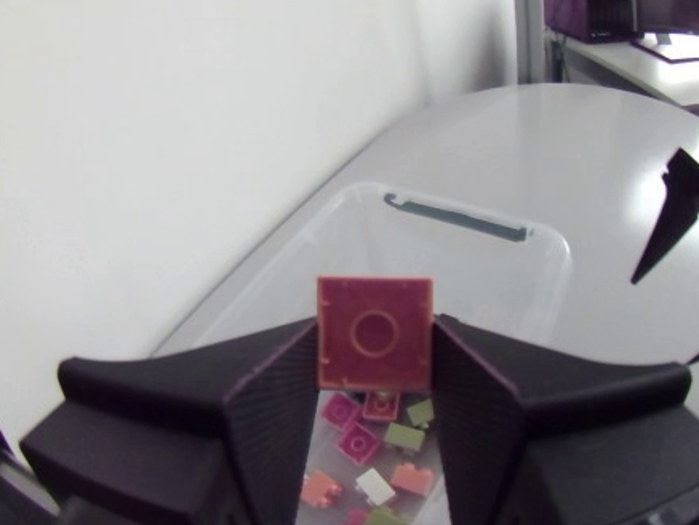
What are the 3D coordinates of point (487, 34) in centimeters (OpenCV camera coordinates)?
(46.6, -77.6, 99.8)

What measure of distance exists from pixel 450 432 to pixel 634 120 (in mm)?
808

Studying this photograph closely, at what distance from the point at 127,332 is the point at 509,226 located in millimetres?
489

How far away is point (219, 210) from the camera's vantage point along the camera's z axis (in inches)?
19.88

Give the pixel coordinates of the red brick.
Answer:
[376,333]

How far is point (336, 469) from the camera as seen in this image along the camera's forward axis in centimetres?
30.7

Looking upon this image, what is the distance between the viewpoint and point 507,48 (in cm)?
119.3

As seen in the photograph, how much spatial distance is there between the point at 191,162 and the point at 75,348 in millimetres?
302

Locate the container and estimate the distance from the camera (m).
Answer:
(455,218), 0.273 m

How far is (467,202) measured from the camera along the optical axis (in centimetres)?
51.2

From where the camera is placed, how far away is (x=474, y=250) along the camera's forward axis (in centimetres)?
27.7

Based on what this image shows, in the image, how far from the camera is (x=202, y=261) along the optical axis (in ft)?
1.673

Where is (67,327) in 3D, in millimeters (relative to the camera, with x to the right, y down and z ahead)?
(-365, 94, 362)

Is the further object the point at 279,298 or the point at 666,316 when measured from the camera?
the point at 666,316

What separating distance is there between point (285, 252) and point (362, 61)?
51.8 centimetres

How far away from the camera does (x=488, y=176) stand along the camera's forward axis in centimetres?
54.0

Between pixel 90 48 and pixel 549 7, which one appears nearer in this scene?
pixel 90 48

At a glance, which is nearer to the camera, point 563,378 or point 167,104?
point 563,378

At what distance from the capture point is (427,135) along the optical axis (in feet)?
2.189
